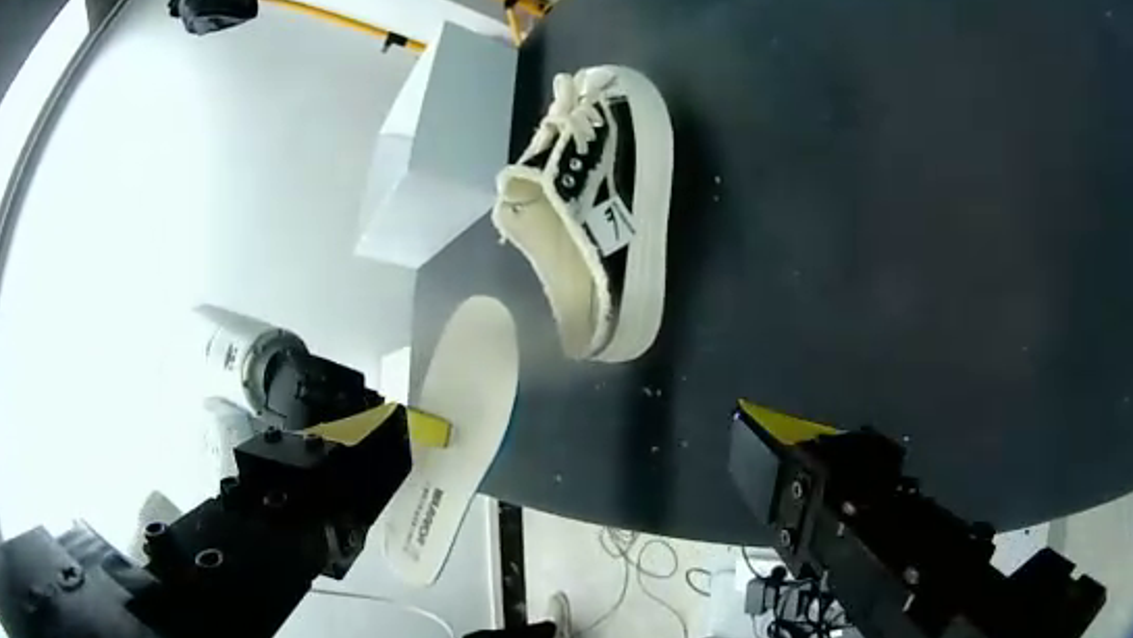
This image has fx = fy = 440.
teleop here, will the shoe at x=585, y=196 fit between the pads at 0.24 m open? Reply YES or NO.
YES
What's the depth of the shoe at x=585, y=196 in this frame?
12.0 in
